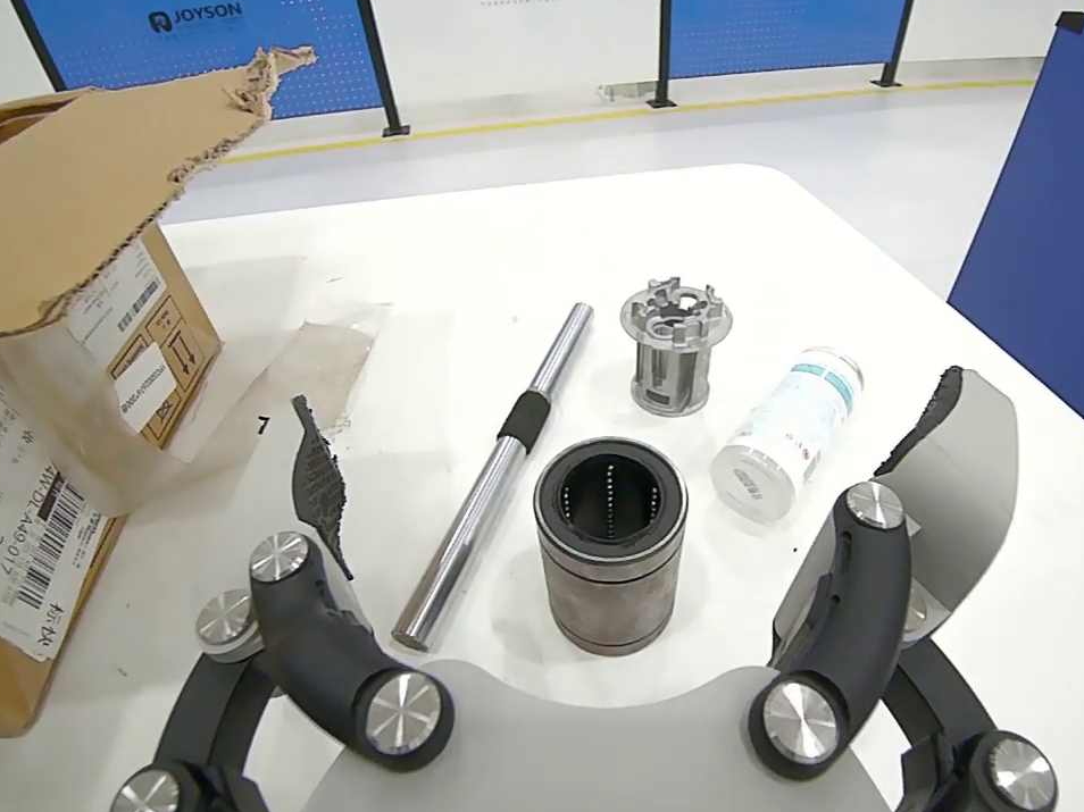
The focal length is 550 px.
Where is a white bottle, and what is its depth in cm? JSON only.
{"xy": [790, 435], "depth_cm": 23.2}
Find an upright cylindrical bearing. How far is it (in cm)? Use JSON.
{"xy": [608, 558], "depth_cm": 16.1}
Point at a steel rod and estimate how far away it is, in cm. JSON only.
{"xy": [499, 473], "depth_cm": 25.7}
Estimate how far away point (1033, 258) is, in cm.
59.2
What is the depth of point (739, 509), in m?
0.245
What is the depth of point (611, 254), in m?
0.436
